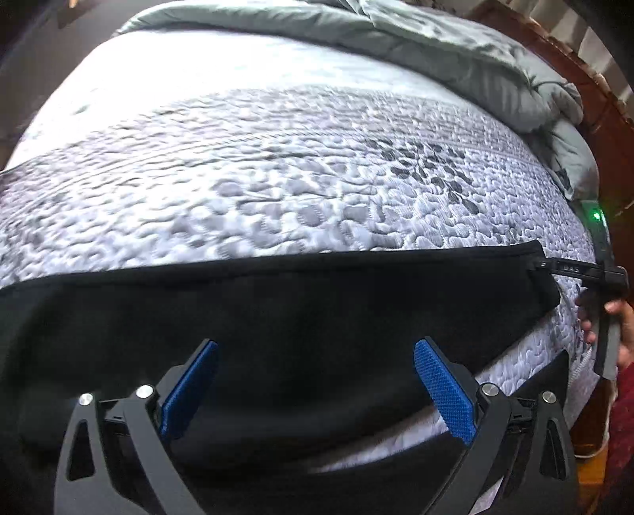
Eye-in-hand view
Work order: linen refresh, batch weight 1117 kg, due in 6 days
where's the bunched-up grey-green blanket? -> It's on the far side of the bed, next to the brown headboard.
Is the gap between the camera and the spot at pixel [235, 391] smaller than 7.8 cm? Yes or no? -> No.
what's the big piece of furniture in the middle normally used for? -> sleeping on
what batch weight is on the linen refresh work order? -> The batch weight is 1117 kg.
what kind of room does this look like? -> a bedroom
